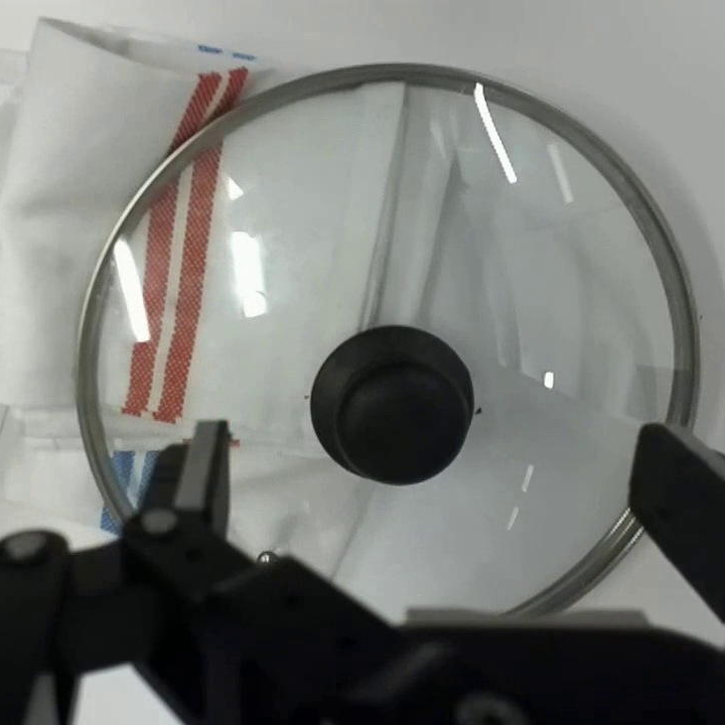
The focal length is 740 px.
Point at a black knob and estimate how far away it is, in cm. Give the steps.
Position in the image: (393, 404)
Endpoints: (316, 378), (467, 428)
Apparent size = sqrt((467 - 316)^2 + (428 - 378)^2) = 159 px
Real size ≈ 5.8 cm
Depth = focal length * real size / apparent size = 740 * 5.8 / 159 = 27.0 cm
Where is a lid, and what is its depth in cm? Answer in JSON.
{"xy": [389, 285], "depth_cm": 29.8}
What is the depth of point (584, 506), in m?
0.32
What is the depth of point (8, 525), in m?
0.36
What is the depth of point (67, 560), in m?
0.11
